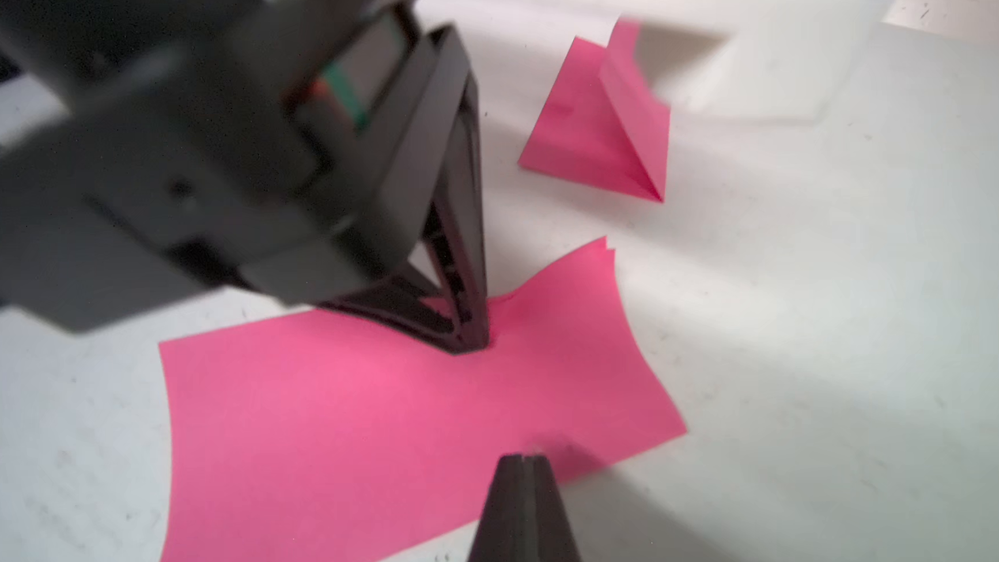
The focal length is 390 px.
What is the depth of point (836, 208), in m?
0.20
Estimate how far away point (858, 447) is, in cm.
12.4
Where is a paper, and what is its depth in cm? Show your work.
Location: (343, 433)
Endpoints: (172, 483), (650, 370)
Apparent size = √((650 − 172)² + (483 − 370)²) = 491 px
Actual size ≈ 14.8 cm
Depth = focal length × actual size / apparent size = 390 × 14.8 / 491 = 11.8 cm
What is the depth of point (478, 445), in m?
0.12
